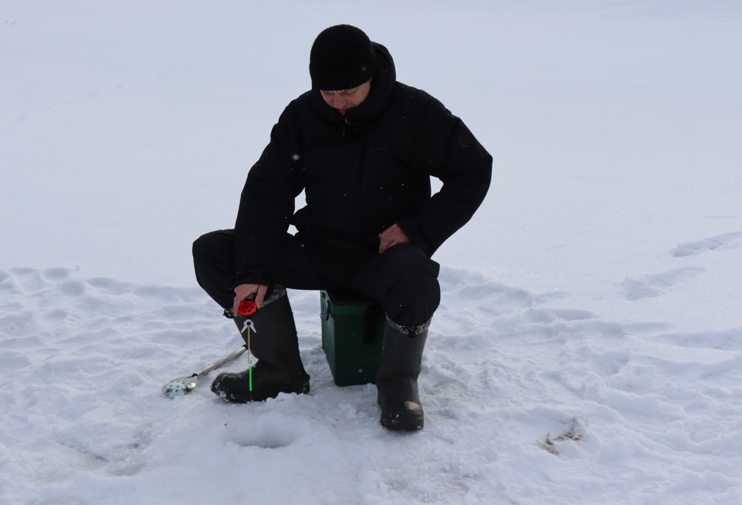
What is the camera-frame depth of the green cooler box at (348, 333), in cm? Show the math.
Opposite edges: (351, 296), (351, 385)
Real size across the line of sight ≈ 33.1 cm
Size in the image = 385 − 296 = 89 px
Focal length ≈ 660 px
Distance from the camera = focal length × real size ÷ size in the image = 660 × 33.1 ÷ 89 = 245.5 cm
